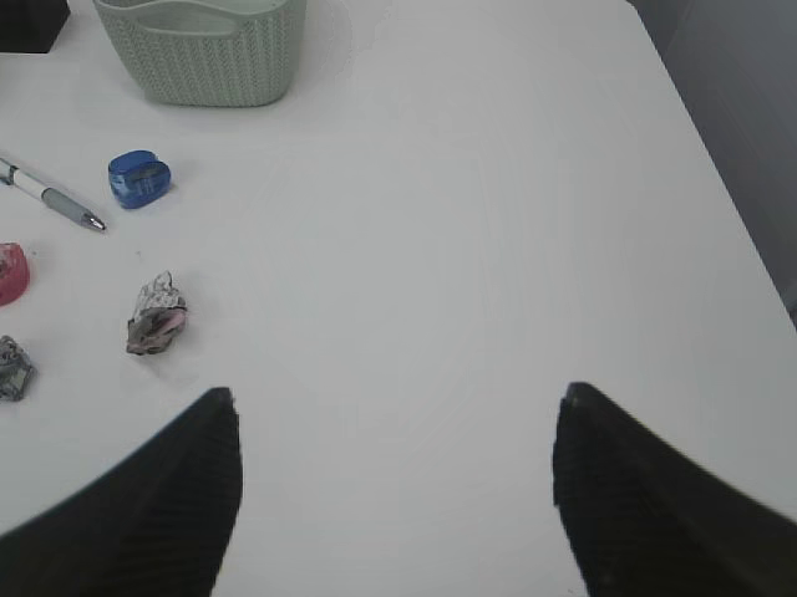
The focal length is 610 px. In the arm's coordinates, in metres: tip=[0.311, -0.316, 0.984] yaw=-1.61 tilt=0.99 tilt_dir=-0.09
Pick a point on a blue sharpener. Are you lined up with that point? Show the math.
Blue sharpener: at (140, 179)
Going straight down, the gripper lands at: (357, 564)
Offset right in the image ≈ -0.156 m
Offset up in the image ≈ 0.248 m
Image right, in the arm's axes = (cos(yaw), sin(yaw)) = (cos(-1.61), sin(-1.61)) = (-0.039, -0.999)
Image up, in the arm's axes = (-sin(yaw), cos(yaw)) = (0.999, -0.039)
Move = offset right × image right + offset up × image up = -0.156 × (-0.039, -0.999) + 0.248 × (0.999, -0.039) = (0.254, 0.146) m
Target = tip + move = (0.311, -0.316) + (0.254, 0.146) = (0.565, -0.170) m
Distance to move = √(0.254² + 0.146²) = 0.293 m
Lined up (within 0.02 m)? 0.293 ≥ 0.02, so no
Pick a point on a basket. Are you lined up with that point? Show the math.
Basket: at (212, 52)
Going straight down, the gripper lands at: (357, 564)
Offset right in the image ≈ -0.117 m
Offset up in the image ≈ 0.350 m
Image right, in the arm's axes = (cos(yaw), sin(yaw)) = (cos(-1.61), sin(-1.61)) = (-0.039, -0.999)
Image up, in the arm's axes = (-sin(yaw), cos(yaw)) = (0.999, -0.039)
Move = offset right × image right + offset up × image up = -0.117 × (-0.039, -0.999) + 0.350 × (0.999, -0.039) = (0.354, 0.103) m
Target = tip + move = (0.311, -0.316) + (0.354, 0.103) = (0.665, -0.213) m
Distance to move = √(0.354² + 0.103²) = 0.369 m
Lined up (within 0.02 m)? 0.369 ≥ 0.02, so no
